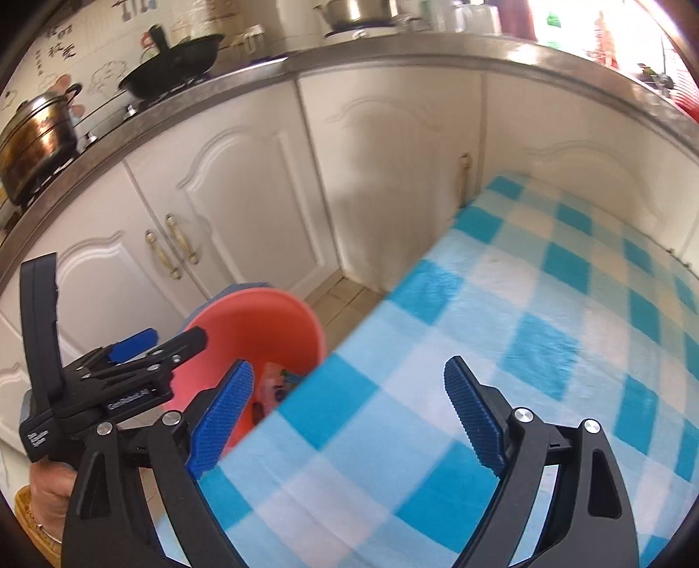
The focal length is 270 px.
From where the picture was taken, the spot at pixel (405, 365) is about 0.17 m away.
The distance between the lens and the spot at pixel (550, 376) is 0.14 m.
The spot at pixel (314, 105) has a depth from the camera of 0.50 m.
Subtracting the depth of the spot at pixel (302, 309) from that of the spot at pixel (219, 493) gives -0.20 m.
